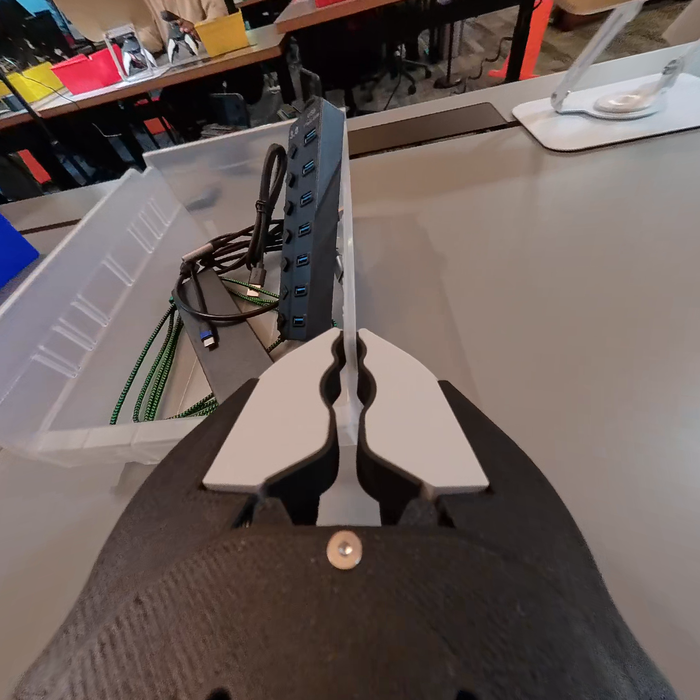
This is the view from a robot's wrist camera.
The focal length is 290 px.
Looking at the dark USB hub located at (308, 227) and point (312, 476), the one further back is the dark USB hub located at (308, 227).
The camera is separated from point (565, 38) by 279.3 cm.
The straight-line distance between the dark USB hub located at (308, 227) and point (565, 38) is 440.0 cm.
In camera coordinates, point (421, 279) has a depth of 27.3 cm.
From the look of it, point (360, 391) is 10.5 cm from the camera.
Measured point to point, point (360, 391) and point (421, 279) are 19.7 cm apart.
Of point (379, 473) and point (16, 494), the camera is closer to point (379, 473).
A string stretched from point (312, 476) to point (16, 494) would measure 29.3 cm.
